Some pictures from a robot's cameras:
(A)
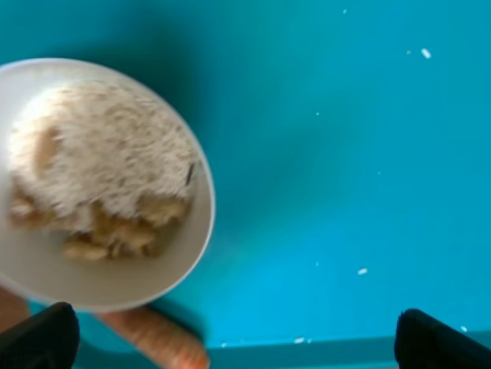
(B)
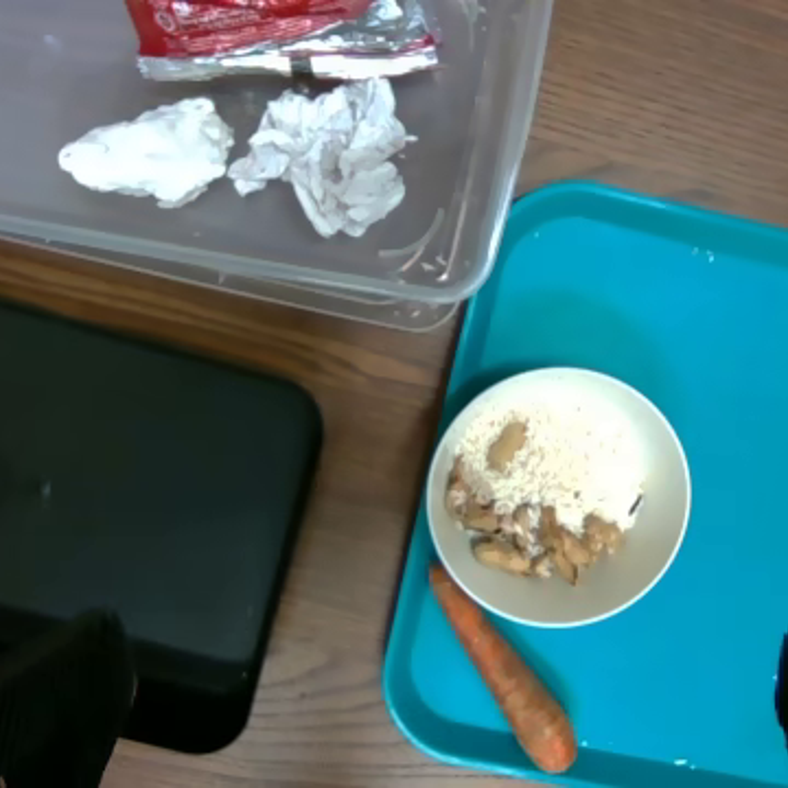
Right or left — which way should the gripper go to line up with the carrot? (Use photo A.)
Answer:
left
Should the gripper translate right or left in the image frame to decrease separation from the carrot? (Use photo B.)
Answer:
right
